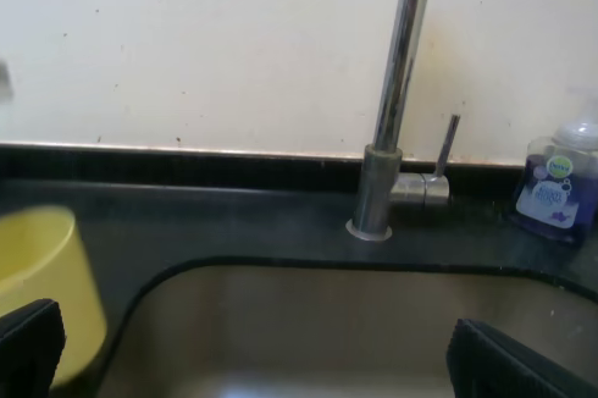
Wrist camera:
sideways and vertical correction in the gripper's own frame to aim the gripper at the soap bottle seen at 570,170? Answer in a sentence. Shift 31.8 cm right and 10.1 cm down.
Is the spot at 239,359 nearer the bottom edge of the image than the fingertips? Yes.
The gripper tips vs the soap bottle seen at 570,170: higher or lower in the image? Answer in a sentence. In the image, the gripper tips appear lower than the soap bottle seen at 570,170.
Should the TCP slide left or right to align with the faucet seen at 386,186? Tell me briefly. The faucet seen at 386,186? right.
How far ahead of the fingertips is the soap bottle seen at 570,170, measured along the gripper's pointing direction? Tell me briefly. Roughly 30.1 cm.
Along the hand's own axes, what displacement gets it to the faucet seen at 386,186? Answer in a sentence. Shift 12.2 cm right, 10.7 cm down and 27.5 cm forward.
